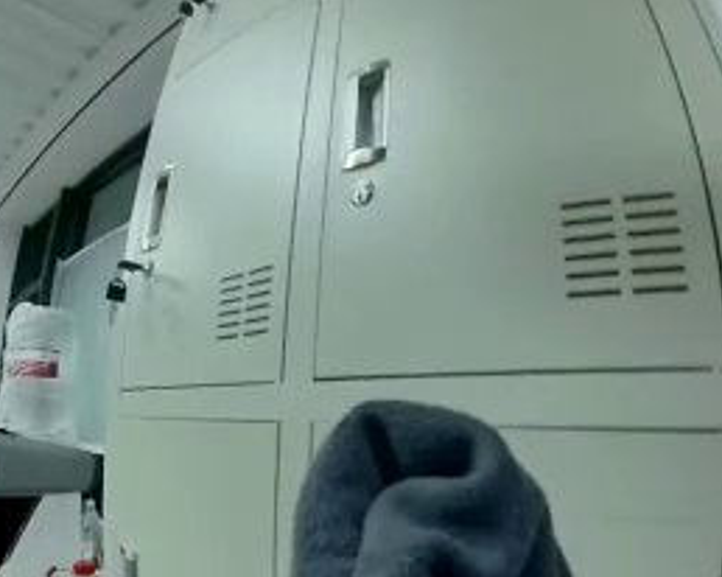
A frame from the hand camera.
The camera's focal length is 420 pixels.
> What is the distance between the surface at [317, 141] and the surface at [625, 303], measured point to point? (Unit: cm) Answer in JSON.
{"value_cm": 28.1}
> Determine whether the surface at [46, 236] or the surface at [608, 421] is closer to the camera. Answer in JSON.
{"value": "surface at [608, 421]"}
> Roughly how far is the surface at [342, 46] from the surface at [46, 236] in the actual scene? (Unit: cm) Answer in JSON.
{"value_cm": 362.3}
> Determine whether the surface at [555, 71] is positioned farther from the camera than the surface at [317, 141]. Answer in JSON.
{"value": false}
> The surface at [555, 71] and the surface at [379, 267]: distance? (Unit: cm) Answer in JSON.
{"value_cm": 18.7}
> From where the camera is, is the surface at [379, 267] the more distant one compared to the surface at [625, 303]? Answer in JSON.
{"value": true}
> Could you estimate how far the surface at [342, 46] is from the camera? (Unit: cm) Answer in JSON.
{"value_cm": 40.7}
